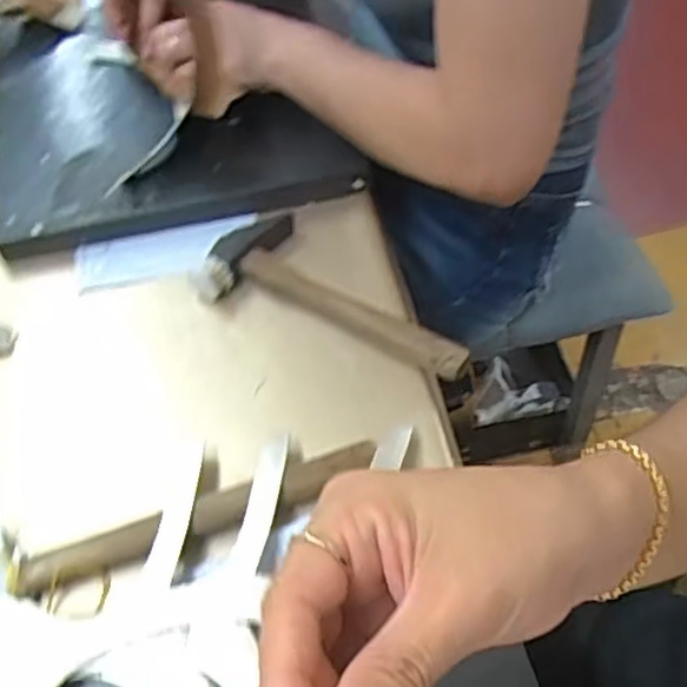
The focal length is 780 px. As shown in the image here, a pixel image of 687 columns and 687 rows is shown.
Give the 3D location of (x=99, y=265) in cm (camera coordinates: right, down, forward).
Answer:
(-18.8, -5.4, 63.7)

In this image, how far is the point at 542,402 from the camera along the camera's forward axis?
1117 mm

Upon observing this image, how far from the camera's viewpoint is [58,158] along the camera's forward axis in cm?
67.8

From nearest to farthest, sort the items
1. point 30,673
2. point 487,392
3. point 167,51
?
1. point 30,673
2. point 167,51
3. point 487,392

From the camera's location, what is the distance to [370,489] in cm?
21.6

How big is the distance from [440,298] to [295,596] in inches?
22.93

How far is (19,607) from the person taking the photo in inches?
17.05

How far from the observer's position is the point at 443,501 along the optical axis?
0.709 ft

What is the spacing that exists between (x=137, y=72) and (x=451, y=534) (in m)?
0.65

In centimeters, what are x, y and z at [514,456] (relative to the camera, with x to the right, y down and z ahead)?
(25.1, 17.0, 111.2)

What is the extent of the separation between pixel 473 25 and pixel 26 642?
0.43 metres

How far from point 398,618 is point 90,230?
508 millimetres

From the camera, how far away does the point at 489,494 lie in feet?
0.72

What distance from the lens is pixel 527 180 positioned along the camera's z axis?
545 millimetres

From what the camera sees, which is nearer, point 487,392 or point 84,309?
point 84,309

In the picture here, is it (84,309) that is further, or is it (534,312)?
(534,312)

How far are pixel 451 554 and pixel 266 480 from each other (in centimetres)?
28.6

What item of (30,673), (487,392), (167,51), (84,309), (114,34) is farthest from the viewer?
(487,392)

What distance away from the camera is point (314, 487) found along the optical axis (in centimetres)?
47.8

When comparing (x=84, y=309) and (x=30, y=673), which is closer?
(x=30, y=673)

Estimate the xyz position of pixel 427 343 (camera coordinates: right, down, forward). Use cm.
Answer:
(5.9, 0.4, 53.9)

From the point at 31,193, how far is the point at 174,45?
6.53 inches

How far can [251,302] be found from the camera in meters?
0.59
